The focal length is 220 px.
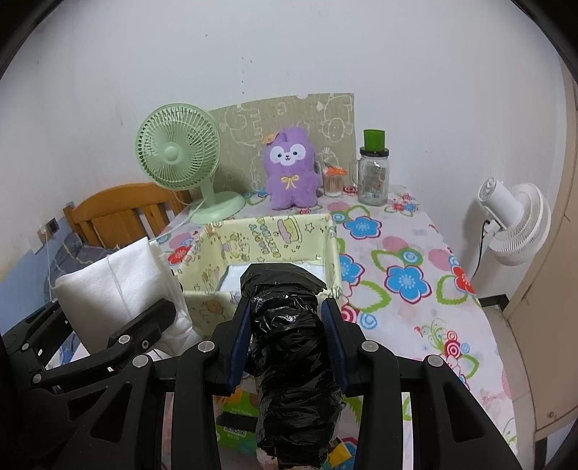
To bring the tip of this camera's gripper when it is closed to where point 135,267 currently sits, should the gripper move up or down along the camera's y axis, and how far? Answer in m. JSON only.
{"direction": "up", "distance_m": 0.025}

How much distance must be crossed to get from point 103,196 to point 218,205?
64.5 cm

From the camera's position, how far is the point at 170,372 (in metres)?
0.064

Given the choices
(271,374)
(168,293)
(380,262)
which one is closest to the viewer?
(271,374)

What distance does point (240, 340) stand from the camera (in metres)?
0.085

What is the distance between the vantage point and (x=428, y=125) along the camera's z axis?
481 mm

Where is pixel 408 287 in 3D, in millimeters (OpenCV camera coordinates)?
(187, 62, 306)

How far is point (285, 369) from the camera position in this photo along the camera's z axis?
0.095m

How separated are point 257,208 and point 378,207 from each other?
31.1 cm

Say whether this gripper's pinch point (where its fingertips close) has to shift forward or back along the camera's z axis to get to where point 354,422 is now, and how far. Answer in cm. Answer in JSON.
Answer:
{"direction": "forward", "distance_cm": 4.2}

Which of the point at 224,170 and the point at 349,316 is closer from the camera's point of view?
the point at 349,316

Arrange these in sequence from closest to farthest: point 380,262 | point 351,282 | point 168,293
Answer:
point 168,293
point 351,282
point 380,262

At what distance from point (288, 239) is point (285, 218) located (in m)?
0.035

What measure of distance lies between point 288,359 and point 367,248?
13.27 inches

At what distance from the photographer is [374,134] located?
0.428 meters

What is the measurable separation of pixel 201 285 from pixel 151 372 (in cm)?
24.2

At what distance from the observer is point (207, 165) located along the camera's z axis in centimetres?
45.7

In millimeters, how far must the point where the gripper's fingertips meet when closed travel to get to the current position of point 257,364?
39

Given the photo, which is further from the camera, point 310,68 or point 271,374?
point 310,68

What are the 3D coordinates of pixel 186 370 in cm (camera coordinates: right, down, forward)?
(-3.4, 4.1, 6.1)

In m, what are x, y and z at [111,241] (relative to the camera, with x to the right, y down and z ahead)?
(-0.889, -0.032, 0.870)

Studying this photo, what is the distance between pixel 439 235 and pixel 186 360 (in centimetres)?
49.2

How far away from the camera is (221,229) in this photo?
343mm

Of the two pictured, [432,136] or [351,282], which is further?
[432,136]

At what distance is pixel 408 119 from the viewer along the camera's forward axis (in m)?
0.486

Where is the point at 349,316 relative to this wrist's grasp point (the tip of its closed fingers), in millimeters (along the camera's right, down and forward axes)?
(83, 57, 155)

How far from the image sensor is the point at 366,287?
0.321m
